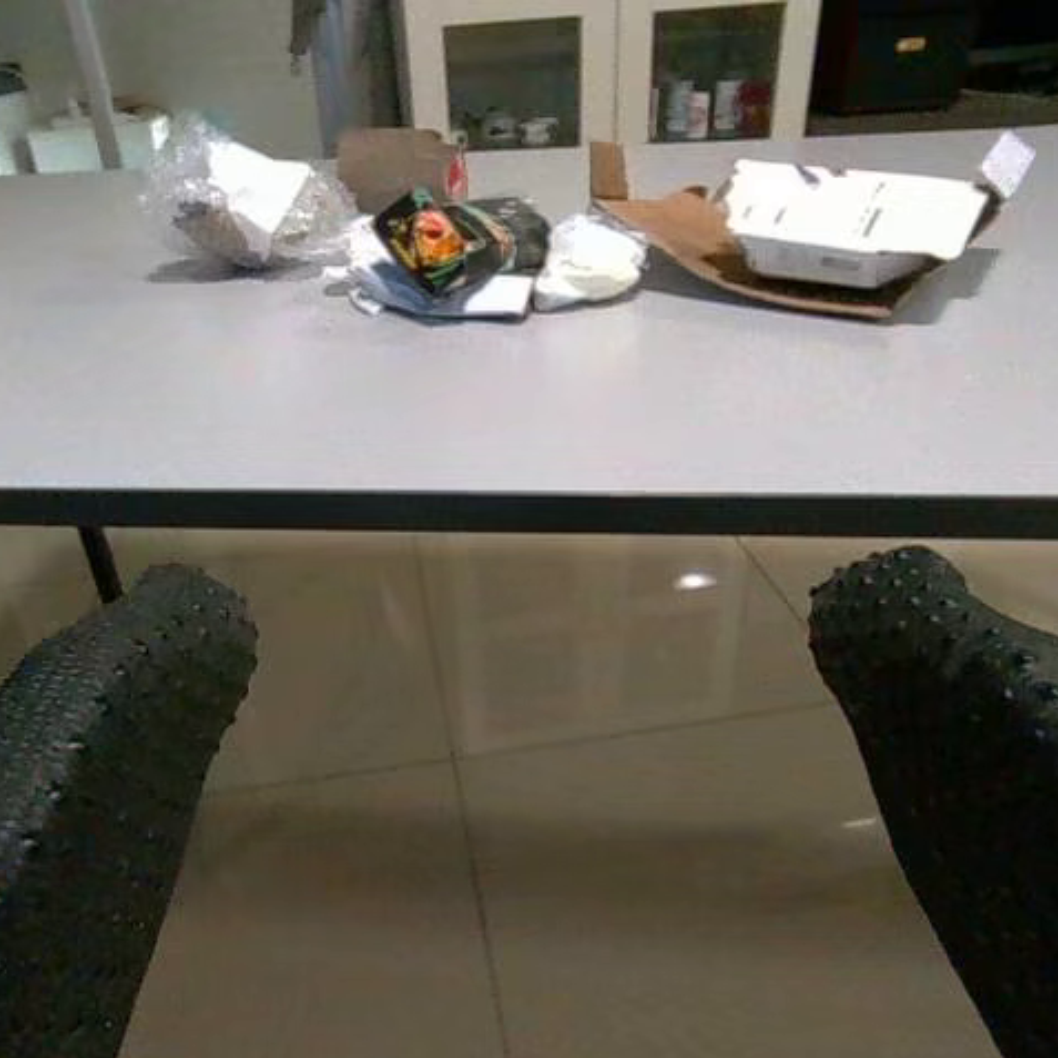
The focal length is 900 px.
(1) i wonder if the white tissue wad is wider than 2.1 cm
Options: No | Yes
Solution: Yes
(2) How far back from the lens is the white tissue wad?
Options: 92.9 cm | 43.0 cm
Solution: 43.0 cm
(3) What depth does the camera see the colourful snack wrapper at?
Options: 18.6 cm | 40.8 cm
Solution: 40.8 cm
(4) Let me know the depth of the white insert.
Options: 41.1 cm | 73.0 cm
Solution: 41.1 cm
